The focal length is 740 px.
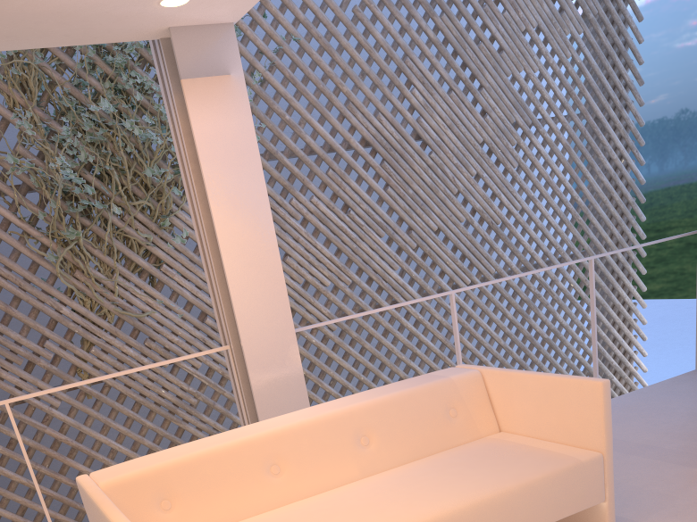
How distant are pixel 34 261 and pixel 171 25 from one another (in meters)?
1.63

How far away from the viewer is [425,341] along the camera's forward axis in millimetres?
4269

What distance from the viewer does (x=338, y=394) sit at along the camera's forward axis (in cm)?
391

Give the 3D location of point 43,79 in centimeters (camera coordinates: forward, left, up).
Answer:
(325, 115, 63)

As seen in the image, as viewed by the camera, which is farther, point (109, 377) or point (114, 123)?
point (114, 123)

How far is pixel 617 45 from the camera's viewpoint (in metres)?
5.23

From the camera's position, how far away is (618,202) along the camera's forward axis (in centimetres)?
523

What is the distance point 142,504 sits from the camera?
138 cm

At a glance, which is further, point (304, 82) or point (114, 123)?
point (304, 82)

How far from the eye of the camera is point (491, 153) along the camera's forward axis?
15.3 ft

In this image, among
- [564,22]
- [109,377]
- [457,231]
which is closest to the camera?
[109,377]

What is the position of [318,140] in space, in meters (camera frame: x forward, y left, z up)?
(5.40, 0.19, 0.71)

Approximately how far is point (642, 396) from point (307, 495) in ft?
5.08

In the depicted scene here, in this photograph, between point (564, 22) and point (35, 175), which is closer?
point (35, 175)

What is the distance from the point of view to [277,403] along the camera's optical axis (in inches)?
76.5

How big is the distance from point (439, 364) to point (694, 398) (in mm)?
3378

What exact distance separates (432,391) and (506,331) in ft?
9.85

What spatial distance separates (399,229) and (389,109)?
65.3 inches

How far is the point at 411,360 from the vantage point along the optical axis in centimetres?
421

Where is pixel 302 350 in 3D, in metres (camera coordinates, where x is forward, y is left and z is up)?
(3.81, 0.23, -0.43)

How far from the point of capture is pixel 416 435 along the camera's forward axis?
167cm

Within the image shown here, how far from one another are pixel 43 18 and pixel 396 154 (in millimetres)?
2680

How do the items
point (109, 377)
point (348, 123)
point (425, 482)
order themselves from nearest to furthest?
point (425, 482) < point (109, 377) < point (348, 123)
